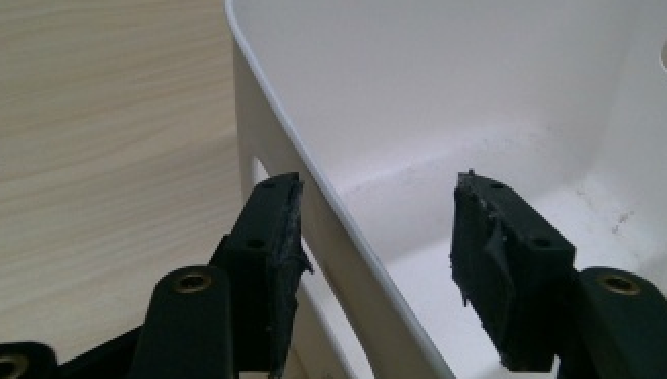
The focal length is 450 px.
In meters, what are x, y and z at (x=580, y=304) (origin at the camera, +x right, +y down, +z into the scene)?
(0.038, 0.018, 0.067)

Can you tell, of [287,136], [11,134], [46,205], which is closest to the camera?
[287,136]

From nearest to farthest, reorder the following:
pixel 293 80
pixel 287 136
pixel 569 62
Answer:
pixel 287 136, pixel 293 80, pixel 569 62

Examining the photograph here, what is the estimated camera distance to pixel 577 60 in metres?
0.29

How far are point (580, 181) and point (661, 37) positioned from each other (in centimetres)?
9.8

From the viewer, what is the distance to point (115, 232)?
0.24 meters

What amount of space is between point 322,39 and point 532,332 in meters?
0.18

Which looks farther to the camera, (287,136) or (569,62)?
(569,62)

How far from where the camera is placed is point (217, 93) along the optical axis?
314 mm

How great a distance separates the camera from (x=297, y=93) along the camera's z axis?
228mm

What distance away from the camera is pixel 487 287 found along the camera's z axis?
87 millimetres

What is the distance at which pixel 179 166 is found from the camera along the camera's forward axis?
27.2 cm

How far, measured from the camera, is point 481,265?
9.0cm

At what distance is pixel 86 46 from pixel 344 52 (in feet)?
0.69

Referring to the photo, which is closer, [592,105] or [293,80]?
[293,80]

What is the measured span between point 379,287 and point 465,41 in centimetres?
21.9

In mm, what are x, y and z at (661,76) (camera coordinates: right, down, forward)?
(202, -69, 267)

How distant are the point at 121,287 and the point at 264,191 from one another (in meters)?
0.17

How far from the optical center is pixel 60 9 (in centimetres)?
34.1

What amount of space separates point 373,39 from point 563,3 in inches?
5.35

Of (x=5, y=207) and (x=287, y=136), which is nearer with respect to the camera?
(x=287, y=136)

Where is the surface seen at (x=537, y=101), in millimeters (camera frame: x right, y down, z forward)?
(143, -62, 309)

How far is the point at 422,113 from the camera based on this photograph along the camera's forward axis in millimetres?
278
